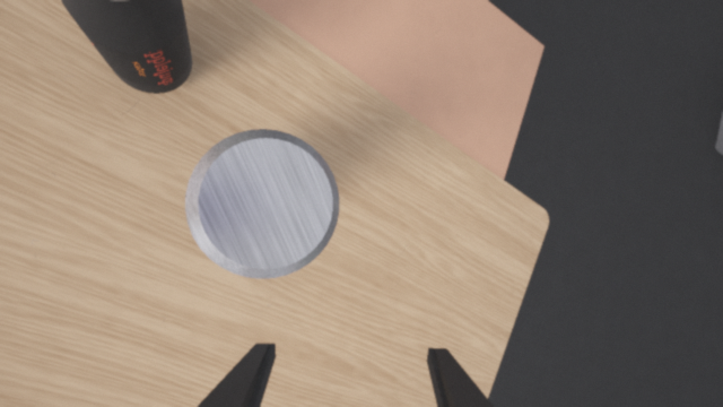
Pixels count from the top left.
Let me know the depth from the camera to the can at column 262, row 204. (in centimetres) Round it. roughly 12 cm
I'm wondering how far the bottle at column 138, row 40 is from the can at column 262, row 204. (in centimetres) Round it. roughly 11 cm
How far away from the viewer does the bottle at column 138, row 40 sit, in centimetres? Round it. roughly 15 cm
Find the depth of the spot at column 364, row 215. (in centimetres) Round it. roughly 28 cm
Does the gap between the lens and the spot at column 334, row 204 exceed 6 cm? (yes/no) yes
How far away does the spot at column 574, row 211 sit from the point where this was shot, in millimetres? roughly 1296 mm
